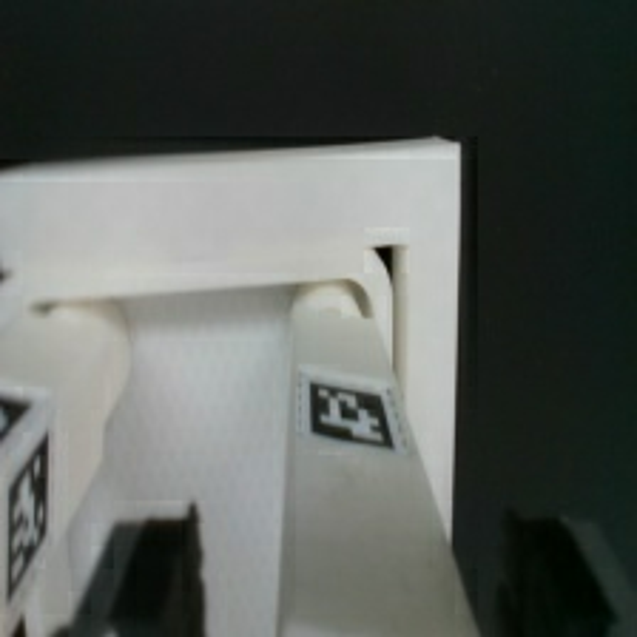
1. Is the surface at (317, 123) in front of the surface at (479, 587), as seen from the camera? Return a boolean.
true
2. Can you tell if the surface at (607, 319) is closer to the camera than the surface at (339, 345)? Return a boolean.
false
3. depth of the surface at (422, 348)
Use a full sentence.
As far as I can tell, the surface at (422, 348) is 0.181 meters from the camera.
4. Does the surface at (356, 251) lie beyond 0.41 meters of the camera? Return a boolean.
false
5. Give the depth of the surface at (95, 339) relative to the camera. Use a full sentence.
Along the camera's viewing axis, the surface at (95, 339) is 0.171 meters out.
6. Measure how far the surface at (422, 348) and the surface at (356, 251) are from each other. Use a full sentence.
A straight line from the surface at (422, 348) to the surface at (356, 251) would be 0.036 meters long.
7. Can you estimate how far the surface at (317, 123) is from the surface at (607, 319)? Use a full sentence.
Taking depth into account, the surface at (607, 319) and the surface at (317, 123) are 0.148 meters apart.
